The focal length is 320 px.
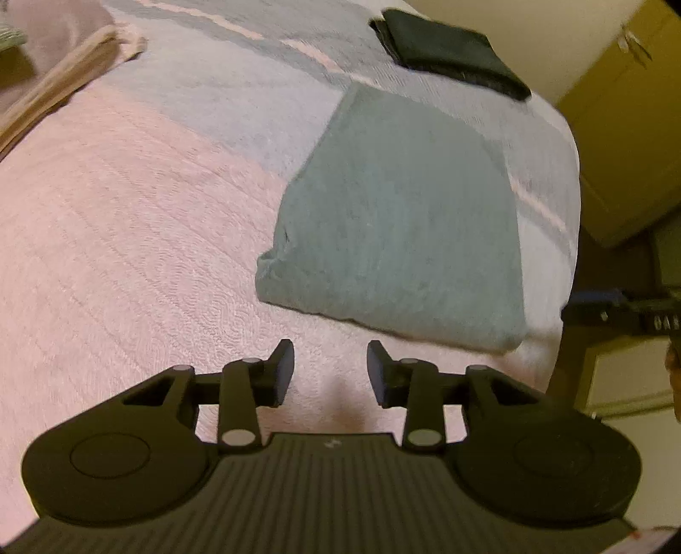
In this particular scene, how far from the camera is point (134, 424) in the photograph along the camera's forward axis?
0.060 metres

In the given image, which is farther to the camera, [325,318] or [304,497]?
[325,318]

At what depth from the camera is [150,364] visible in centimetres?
20.7

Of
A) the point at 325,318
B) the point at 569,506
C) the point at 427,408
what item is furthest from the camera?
the point at 325,318

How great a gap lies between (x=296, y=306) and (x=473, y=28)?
1.769 meters

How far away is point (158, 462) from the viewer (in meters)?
0.051

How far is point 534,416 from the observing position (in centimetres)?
6.4

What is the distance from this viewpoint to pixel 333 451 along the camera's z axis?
6.2 centimetres

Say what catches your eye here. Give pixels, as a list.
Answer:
- green pants (399, 222)
- bed (127, 239)
- yellow cabinet (625, 111)
- dark folded garment (450, 53)

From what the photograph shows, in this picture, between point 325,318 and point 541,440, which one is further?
point 325,318

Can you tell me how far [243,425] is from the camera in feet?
0.225

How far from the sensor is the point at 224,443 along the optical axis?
0.062 m

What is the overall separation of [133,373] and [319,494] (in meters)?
0.221

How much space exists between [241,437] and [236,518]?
2.3 cm

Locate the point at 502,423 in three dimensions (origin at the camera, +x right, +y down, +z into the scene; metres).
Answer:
(0.039, 0.034, 0.064)

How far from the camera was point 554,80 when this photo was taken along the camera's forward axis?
42.84 inches

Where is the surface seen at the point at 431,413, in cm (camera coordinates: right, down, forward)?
(2.3, 3.4, 7.5)

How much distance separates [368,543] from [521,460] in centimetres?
3.6
